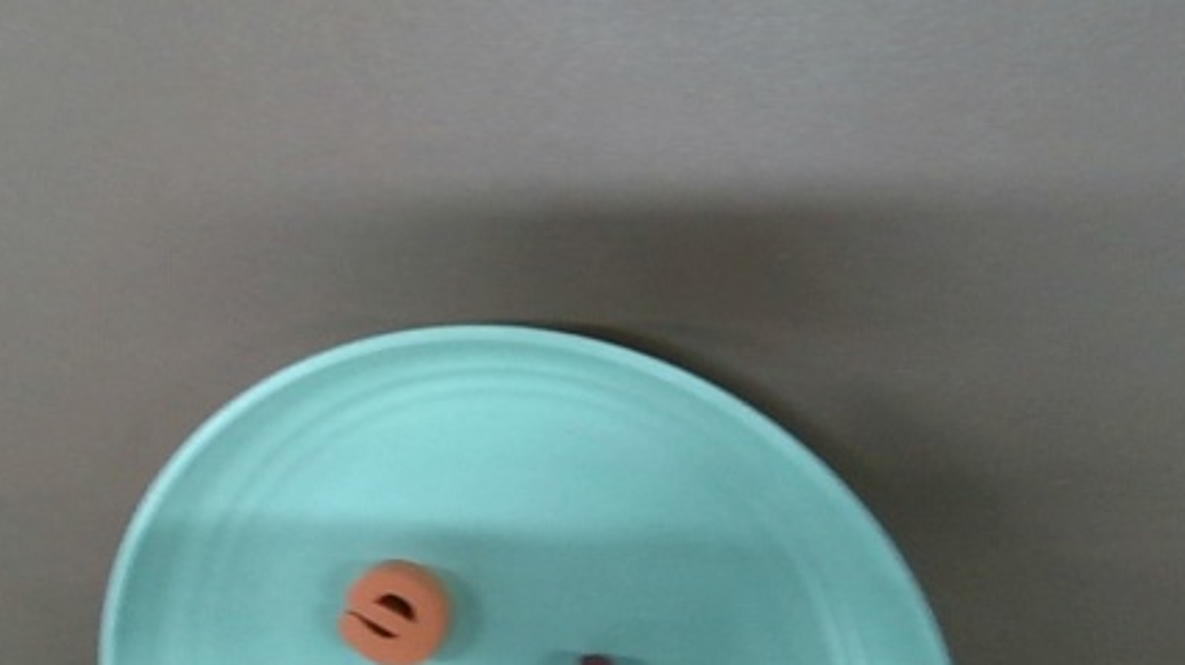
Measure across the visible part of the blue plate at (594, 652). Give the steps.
Real size ≈ 19.0 cm
Edges: (101, 652), (944, 652)
Size in pixels = 944 − 101 = 843 px
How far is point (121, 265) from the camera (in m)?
0.270
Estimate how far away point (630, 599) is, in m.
0.250
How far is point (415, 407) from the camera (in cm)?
24.6
